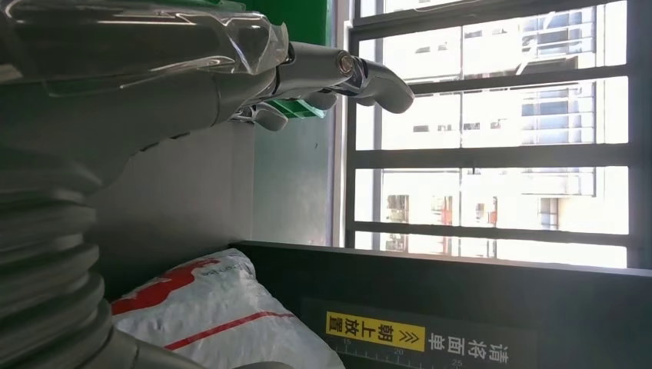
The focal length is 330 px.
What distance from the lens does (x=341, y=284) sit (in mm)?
303

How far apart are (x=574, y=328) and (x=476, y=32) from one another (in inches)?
48.50

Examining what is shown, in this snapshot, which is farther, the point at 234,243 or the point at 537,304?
the point at 234,243

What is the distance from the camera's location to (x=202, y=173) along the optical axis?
0.305 meters

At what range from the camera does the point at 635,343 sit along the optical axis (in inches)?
8.65

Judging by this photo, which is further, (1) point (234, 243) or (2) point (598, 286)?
(1) point (234, 243)

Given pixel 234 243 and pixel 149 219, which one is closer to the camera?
pixel 149 219

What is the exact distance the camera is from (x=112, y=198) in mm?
219

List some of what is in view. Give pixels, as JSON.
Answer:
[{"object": "package", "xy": [215, 315]}]

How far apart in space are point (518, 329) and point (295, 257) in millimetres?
193

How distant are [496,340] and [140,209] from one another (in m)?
0.285

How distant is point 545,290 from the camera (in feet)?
0.792

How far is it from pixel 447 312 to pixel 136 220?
249mm

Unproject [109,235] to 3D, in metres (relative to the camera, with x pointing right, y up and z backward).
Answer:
(-0.144, -0.032, -0.219)

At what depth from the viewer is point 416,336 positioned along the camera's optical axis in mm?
277

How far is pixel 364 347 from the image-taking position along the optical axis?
29.3cm

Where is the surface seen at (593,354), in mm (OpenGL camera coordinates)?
(186, -116, -229)

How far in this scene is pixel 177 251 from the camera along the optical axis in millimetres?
278
